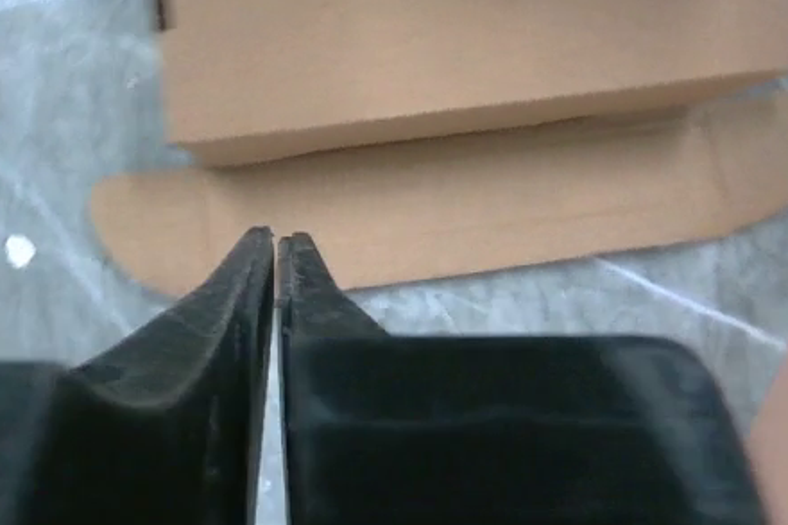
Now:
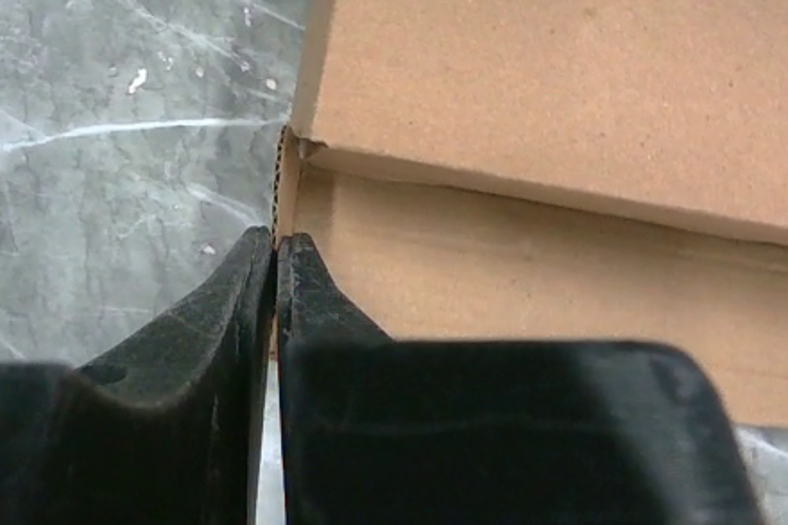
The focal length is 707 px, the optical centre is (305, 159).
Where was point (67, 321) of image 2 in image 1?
[28, 133]
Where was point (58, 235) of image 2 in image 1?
[23, 70]
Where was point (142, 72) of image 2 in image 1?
out of view
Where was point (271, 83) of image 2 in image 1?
out of view
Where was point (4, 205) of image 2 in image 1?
out of view
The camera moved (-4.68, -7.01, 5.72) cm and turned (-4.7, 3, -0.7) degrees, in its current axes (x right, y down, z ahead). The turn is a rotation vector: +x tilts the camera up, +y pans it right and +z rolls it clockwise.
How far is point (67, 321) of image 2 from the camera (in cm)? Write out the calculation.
Same point in image 1: (28, 133)
Lens distortion: small
Without the rotation = (28, 133) rotated by (4.7, -3, 0.7) degrees = (-17, 70)
Parallax in y = 70 - 321 = -251 px
Pixels from centre = 70 - 159 = -89 px
Depth = (focal length × move down - pixels from centre × move ahead) / parallax = (707 × (-7.01) - (-89) × 5.72) / (-251) = (-4956.07 - (-509.08)) / (-251) = -4446.99 / (-251) = 17.7 cm
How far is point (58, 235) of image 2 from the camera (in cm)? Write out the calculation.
Same point in image 1: (23, 70)
Lens distortion: small
Without the rotation = (23, 70) rotated by (4.7, -3, 0.7) degrees = (-24, 4)
Parallax in y = 4 - 235 = -231 px
Pixels from centre = 4 - 159 = -155 px
Depth = (focal length × move down - pixels from centre × move ahead) / parallax = (707 × (-7.01) - (-155) × 5.72) / (-231) = (-4956.07 - (-886.6)) / (-231) = -4069.47 / (-231) = 17.6 cm
